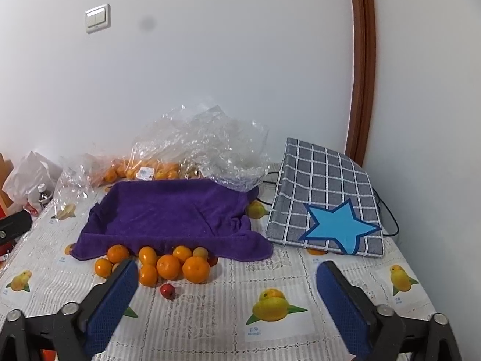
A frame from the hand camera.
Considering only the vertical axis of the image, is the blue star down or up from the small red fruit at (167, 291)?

up

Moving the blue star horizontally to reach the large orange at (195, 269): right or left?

left

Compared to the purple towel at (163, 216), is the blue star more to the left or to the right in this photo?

right

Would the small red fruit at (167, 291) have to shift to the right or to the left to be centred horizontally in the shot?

right

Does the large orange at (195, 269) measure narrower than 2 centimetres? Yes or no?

no

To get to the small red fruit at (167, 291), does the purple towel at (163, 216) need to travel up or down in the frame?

down

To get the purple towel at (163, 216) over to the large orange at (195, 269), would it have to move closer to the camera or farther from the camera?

closer

